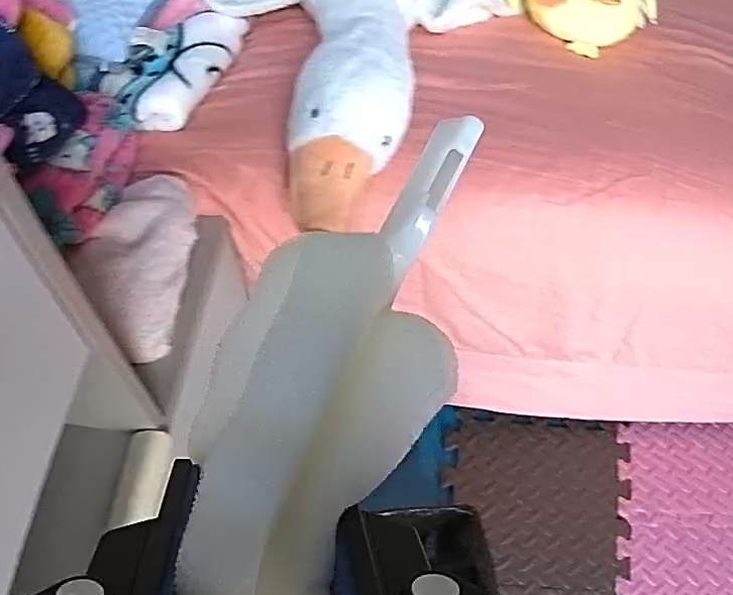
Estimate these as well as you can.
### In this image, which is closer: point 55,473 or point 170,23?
Point 55,473

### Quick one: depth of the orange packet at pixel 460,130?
The camera can't see the orange packet from here.

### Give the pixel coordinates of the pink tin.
I'd need a view that shows the pink tin, and this one doesn't.

